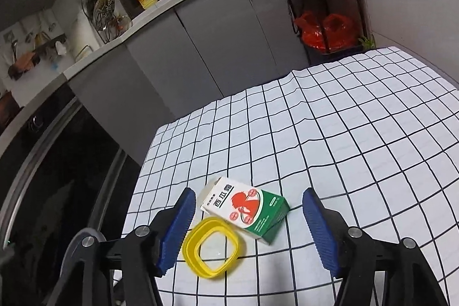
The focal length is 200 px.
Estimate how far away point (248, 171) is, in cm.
28.8
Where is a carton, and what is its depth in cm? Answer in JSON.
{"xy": [248, 208], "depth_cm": 21.2}
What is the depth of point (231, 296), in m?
0.171
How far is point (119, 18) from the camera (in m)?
1.078
